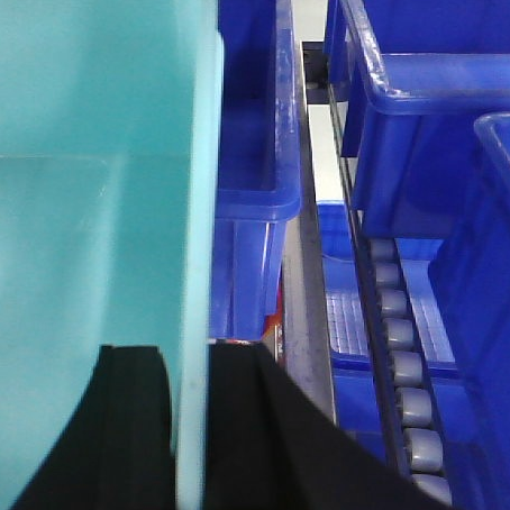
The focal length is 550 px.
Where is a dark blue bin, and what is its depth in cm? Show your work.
Location: (484, 267)
Endpoints: (483, 117), (483, 445)
Size in pixels = 445 − 117 = 328 px
True size ≈ 24.3 cm
Depth = focal length × true size ÷ size in pixels = 550 × 24.3 ÷ 328 = 40.7 cm
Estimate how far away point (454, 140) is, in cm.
49.9
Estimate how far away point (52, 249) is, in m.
0.21
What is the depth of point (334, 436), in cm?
8.1
